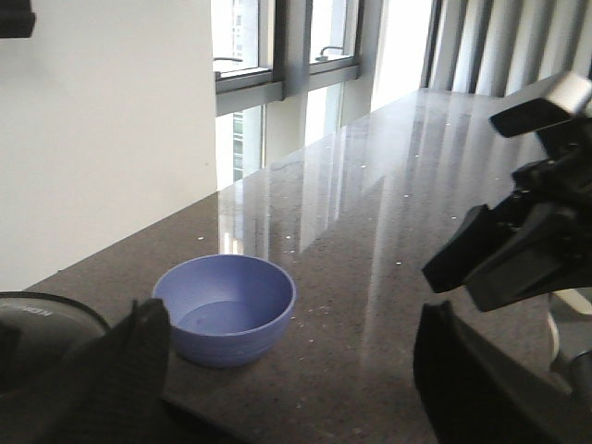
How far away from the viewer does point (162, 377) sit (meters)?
0.104m
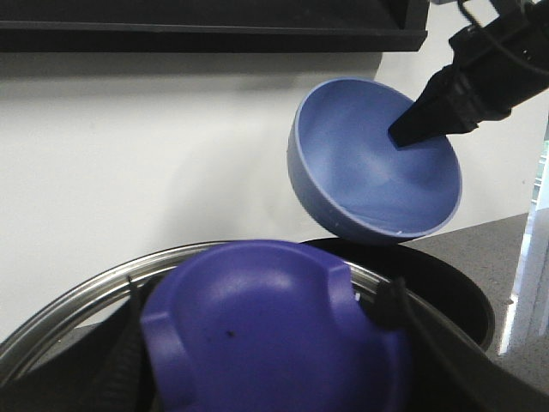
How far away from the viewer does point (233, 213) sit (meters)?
0.538m
